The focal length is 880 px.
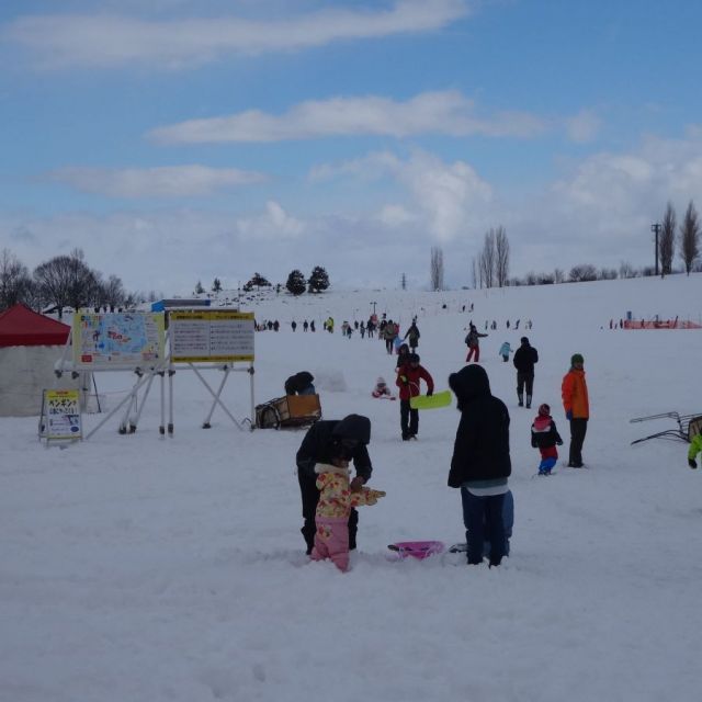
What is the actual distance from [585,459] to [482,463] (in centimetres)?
792

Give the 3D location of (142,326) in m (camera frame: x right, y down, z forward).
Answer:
(-4.04, -0.48, 17.08)

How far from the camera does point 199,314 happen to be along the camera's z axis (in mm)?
17422

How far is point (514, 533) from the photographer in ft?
29.8

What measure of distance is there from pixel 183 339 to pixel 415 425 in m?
4.86

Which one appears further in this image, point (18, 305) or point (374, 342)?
point (374, 342)

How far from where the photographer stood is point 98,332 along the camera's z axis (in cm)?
1678

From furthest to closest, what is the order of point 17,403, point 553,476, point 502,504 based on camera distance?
point 17,403, point 553,476, point 502,504

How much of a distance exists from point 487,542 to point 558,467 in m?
6.60

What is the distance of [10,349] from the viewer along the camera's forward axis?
20641mm

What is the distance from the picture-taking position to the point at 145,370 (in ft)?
56.1

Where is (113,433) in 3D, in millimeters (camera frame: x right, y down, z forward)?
(-4640, 1618, 17266)

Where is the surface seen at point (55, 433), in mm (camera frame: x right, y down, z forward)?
(-5200, 1457, 15547)

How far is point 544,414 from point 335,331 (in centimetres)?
5222

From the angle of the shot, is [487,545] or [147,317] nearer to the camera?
[487,545]

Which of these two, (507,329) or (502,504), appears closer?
(502,504)

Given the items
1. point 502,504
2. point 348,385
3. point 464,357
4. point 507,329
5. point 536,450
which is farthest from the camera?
point 507,329

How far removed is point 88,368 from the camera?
16.5 meters

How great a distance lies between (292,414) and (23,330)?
24.3ft

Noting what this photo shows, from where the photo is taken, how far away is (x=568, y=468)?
13328 millimetres

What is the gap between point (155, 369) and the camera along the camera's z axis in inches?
674

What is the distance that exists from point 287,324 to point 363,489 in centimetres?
7041

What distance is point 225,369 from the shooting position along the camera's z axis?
58.4 ft
